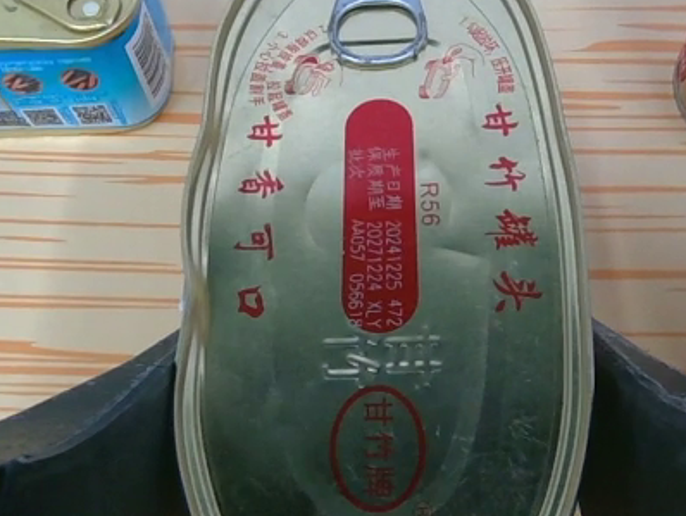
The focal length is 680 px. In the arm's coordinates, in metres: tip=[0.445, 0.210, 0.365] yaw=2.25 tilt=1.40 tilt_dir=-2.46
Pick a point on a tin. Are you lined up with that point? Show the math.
Tin: at (385, 389)
Where the gripper would land if it went straight down: (393, 328)
Error right in the picture ~ -0.002 m
Error up in the picture ~ -0.028 m
Picture right, in the arm's axes = (cos(yaw), sin(yaw)) = (cos(2.25), sin(2.25)) = (-0.628, 0.778)
Picture up, in the arm's axes = (-sin(yaw), cos(yaw)) = (-0.778, -0.628)
Move = error right * picture right + error up * picture up = -0.002 * (-0.628, 0.778) + (-0.028) * (-0.778, -0.628) = (0.023, 0.016) m
Goal = tip + move = (0.445, 0.210) + (0.023, 0.016) = (0.468, 0.226) m
Length of the move = sqrt(0.023**2 + 0.016**2) = 0.028 m
Lined up (within 0.02 m)? 0.028 >= 0.02, so no
